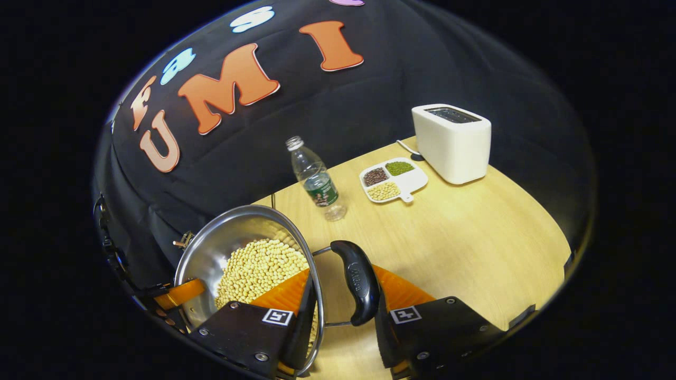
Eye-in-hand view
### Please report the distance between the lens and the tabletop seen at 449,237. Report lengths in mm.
235 millimeters

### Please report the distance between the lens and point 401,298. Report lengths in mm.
80 millimeters

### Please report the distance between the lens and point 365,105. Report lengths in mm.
523 millimeters

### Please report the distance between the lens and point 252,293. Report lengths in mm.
156 millimeters

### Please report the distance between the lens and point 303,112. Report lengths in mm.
494 millimeters

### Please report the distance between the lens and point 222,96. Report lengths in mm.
372 millimeters

